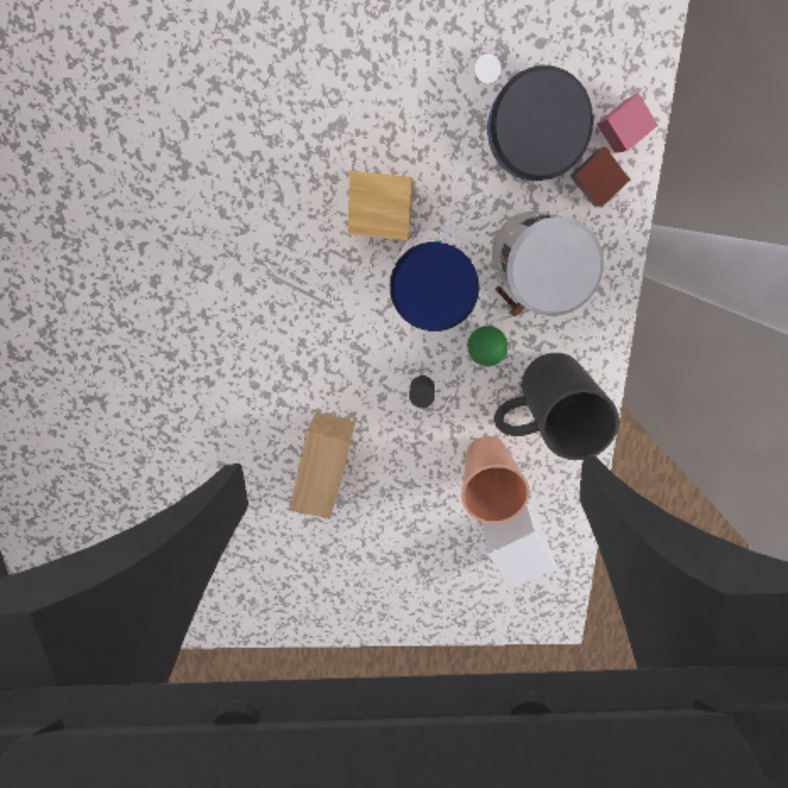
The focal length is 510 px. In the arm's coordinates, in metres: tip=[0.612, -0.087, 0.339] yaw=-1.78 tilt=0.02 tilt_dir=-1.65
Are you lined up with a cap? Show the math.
Cap: at (421, 391)
Going straight down, the gripper lands at: (424, 288)
Gap right in the picture ≈ -0.006 m
Gap up in the picture ≈ -0.119 m
Picture right, in the arm's axes = (cos(yaw), sin(yaw)) = (cos(-1.78), sin(-1.78)) = (-0.208, -0.978)
Picture up, in the arm's axes = (-sin(yaw), cos(yaw)) = (0.978, -0.208)
Move = gap right × picture right + gap up × picture up = -0.006 × (-0.208, -0.978) + (-0.119) × (0.978, -0.208) = (-0.115, 0.031) m
Target = tip + move = (0.612, -0.087) + (-0.115, 0.031) = (0.497, -0.056) m
Length of the move = √((-0.115)² + 0.031²) = 0.119 m
Lined up (within 0.02 m)? 0.119 ≥ 0.02, so no
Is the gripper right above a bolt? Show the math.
Bolt: at (511, 303)
Going straight down, the gripper lands at: (424, 288)
Gap right in the picture ≈ 0.082 m
Gap up in the picture ≈ -0.036 m
Picture right, in the arm's axes = (cos(yaw), sin(yaw)) = (cos(-1.78), sin(-1.78)) = (-0.208, -0.978)
Picture up, in the arm's axes = (-sin(yaw), cos(yaw)) = (0.978, -0.208)
Move = gap right × picture right + gap up × picture up = 0.082 × (-0.208, -0.978) + (-0.036) × (0.978, -0.208) = (-0.052, -0.073) m
Target = tip + move = (0.612, -0.087) + (-0.052, -0.073) = (0.560, -0.160) m
Length of the move = √((-0.052)² + (-0.073)²) = 0.090 m
Lined up (within 0.02 m)? 0.090 ≥ 0.02, so no
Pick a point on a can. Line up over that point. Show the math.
Can: at (433, 281)
Going straight down, the gripper lands at: (424, 288)
Gap right in the picture ≈ 0.007 m
Gap up in the picture ≈ 0.005 m
Picture right, in the arm's axes = (cos(yaw), sin(yaw)) = (cos(-1.78), sin(-1.78)) = (-0.208, -0.978)
Picture up, in the arm's axes = (-sin(yaw), cos(yaw)) = (0.978, -0.208)
Move = gap right × picture right + gap up × picture up = 0.007 × (-0.208, -0.978) + 0.005 × (0.978, -0.208) = (0.003, -0.008) m
Target = tip + move = (0.612, -0.087) + (0.003, -0.008) = (0.615, -0.095) m
Length of the move = √(0.003² + (-0.008)²) = 0.009 m
Lined up before moving (within 0.02 m)? 0.009 < 0.02, so yes
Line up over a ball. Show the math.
Ball: at (487, 345)
Going straight down, the gripper lands at: (424, 288)
Gap right in the picture ≈ 0.057 m
Gap up in the picture ≈ -0.069 m
Picture right, in the arm's axes = (cos(yaw), sin(yaw)) = (cos(-1.78), sin(-1.78)) = (-0.208, -0.978)
Picture up, in the arm's axes = (-sin(yaw), cos(yaw)) = (0.978, -0.208)
Move = gap right × picture right + gap up × picture up = 0.057 × (-0.208, -0.978) + (-0.069) × (0.978, -0.208) = (-0.079, -0.041) m
Target = tip + move = (0.612, -0.087) + (-0.079, -0.041) = (0.533, -0.128) m
Length of the move = √((-0.079)² + (-0.041)²) = 0.089 m
Lined up before moving (within 0.02 m)? 0.089 ≥ 0.02, so no
